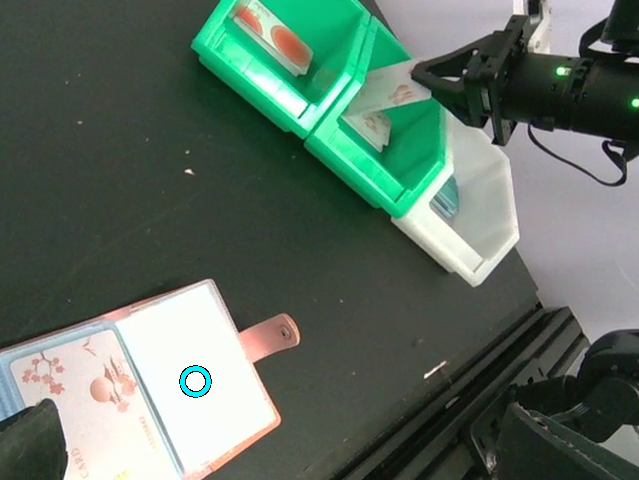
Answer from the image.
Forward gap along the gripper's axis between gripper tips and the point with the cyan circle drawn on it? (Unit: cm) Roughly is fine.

14 centimetres

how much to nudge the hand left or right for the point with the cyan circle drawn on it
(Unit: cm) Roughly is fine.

5 centimetres to the left

